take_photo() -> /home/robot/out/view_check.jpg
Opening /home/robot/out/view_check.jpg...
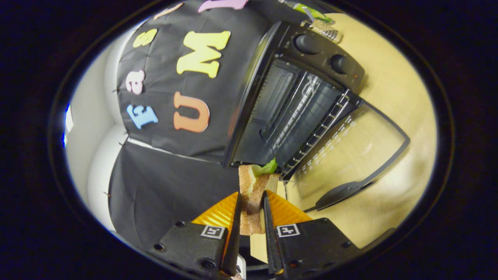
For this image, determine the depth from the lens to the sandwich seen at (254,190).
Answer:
12.7 cm.
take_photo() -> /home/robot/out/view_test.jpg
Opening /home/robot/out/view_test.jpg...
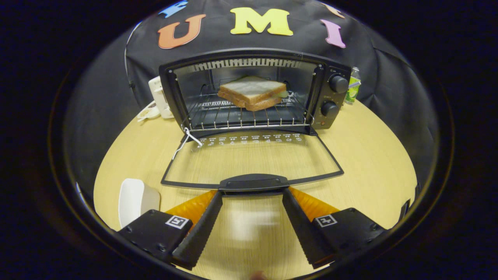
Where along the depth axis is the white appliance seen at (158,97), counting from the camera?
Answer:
24.0 cm.
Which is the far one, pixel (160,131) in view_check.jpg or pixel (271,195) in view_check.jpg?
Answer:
Pixel (160,131) in view_check.jpg.
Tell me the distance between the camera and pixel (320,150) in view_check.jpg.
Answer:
25.3 cm.
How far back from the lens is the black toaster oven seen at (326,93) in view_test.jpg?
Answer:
17.6 cm.
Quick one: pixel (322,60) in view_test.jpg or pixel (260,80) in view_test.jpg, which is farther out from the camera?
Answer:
Pixel (260,80) in view_test.jpg.
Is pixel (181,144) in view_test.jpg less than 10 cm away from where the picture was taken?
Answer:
No.
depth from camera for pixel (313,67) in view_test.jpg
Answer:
15.3 cm.
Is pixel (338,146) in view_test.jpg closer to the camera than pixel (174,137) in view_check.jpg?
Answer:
Yes.
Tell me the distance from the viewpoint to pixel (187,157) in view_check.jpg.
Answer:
91.2 cm.
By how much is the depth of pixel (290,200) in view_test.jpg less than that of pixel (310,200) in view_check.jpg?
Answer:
12.1 cm.
